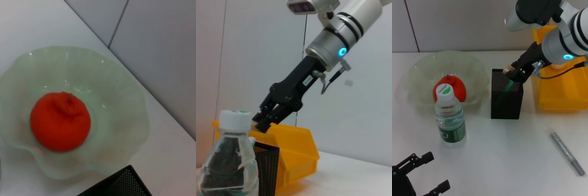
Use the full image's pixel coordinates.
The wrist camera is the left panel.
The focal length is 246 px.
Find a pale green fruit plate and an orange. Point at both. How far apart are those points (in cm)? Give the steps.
Pale green fruit plate: pixel (122, 93), depth ≈ 41.0 cm
Orange: pixel (60, 121), depth ≈ 32.6 cm
Difference in the image plane ≈ 10.4 cm
Depth difference = 41.0 - 32.6 = 8.4 cm
Distance = √(difference in the image plane² + depth difference²) = √(10.4² + 8.4²) = 13.4 cm
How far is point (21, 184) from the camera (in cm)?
31.7
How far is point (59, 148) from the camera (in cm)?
33.2
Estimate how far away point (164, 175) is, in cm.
37.1
